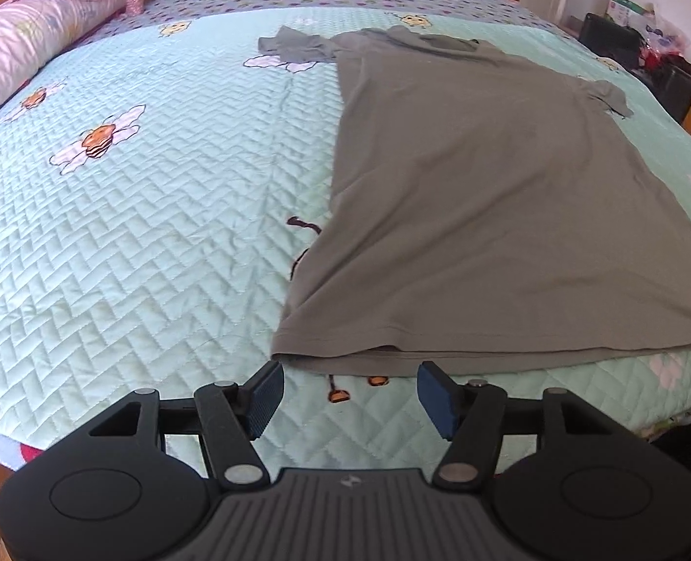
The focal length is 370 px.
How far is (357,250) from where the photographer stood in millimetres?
241

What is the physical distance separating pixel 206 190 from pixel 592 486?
314mm

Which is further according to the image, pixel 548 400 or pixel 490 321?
pixel 490 321

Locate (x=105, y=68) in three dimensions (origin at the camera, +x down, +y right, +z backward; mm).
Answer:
(-424, -481, -517)

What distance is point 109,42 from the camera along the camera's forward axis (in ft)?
2.11

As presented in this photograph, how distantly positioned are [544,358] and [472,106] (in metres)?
0.32

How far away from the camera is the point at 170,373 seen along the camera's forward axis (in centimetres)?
19.0

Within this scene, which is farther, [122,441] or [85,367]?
[85,367]

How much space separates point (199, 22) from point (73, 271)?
2.515ft

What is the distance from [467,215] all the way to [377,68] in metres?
0.29

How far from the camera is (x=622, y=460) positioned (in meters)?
0.05

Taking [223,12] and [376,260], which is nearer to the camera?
[376,260]

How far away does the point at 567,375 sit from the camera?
194mm

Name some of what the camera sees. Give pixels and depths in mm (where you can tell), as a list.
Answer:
- mint quilted bed cover [135, 252]: 246 mm
- pink rolled duvet [28, 46]
- grey-green T-shirt [478, 183]: 293 mm

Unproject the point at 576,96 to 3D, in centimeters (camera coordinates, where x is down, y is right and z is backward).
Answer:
(-30.6, 38.3, -45.8)

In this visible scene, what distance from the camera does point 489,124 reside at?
359mm

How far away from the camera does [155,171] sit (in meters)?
0.31

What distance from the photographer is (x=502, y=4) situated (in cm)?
105.1
